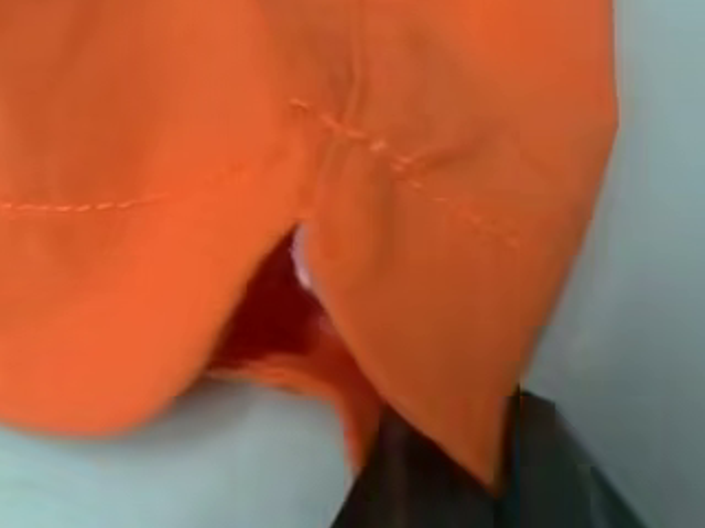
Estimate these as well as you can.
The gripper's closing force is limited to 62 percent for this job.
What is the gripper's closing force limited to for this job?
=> The closing force is limited to 62 percent.
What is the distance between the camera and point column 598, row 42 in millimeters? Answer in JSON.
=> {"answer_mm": 104}
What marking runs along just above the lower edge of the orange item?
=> A line of stitching
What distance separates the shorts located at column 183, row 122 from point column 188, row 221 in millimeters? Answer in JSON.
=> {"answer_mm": 12}
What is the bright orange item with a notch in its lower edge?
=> A piece of orange clothing
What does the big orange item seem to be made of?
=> It seems to be made of woven fabric.
